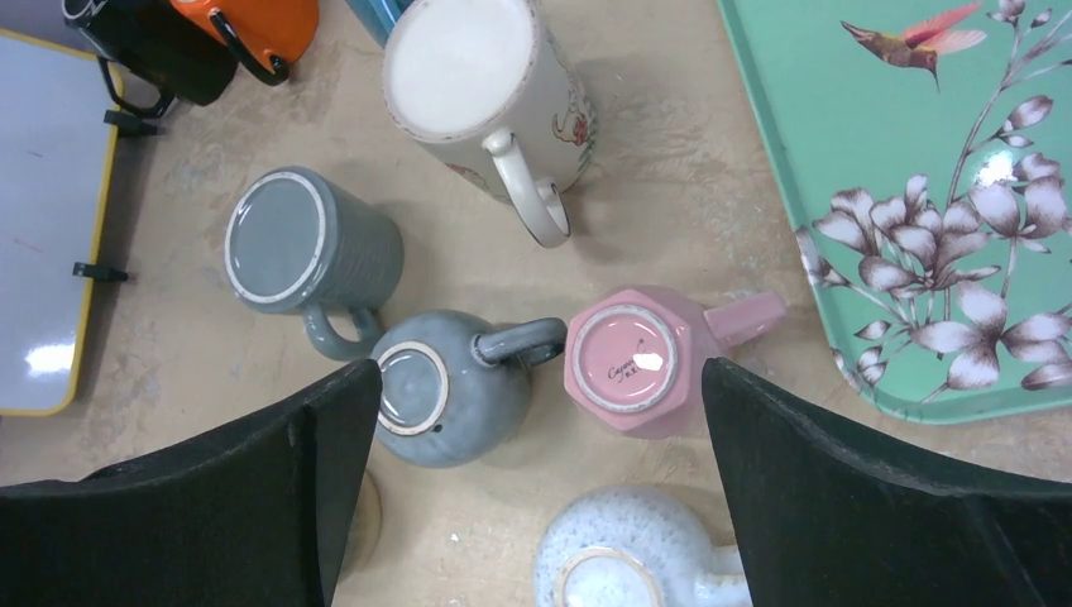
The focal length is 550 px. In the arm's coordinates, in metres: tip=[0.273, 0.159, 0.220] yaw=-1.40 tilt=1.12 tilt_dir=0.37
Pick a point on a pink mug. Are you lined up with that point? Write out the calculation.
Pink mug: at (627, 362)
Going straight down, the gripper lands at: (631, 385)
Gap right in the image ≈ -0.001 m
Gap up in the image ≈ 0.009 m
Image right, in the arm's axes = (cos(yaw), sin(yaw)) = (cos(-1.40), sin(-1.40)) = (0.170, -0.985)
Image up, in the arm's axes = (-sin(yaw), cos(yaw)) = (0.985, 0.170)
Move = gap right · image right + gap up · image up = -0.001 · (0.170, -0.985) + 0.009 · (0.985, 0.170) = (0.009, 0.003) m
New position = tip + move = (0.273, 0.159) + (0.009, 0.003) = (0.282, 0.162) m
Length of the move = √(0.009² + 0.003²) = 0.009 m
Lined up (within 0.02 m)? 0.009 < 0.02, so yes
